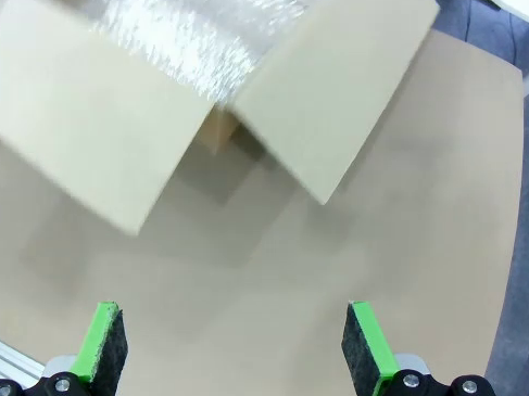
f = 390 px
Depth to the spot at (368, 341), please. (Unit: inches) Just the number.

4.7

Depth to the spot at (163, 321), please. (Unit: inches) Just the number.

16.6

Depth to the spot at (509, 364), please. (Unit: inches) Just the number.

48.0

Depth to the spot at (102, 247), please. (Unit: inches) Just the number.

17.3

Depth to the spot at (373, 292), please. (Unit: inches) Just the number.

17.0

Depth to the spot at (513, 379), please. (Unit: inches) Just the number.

47.4

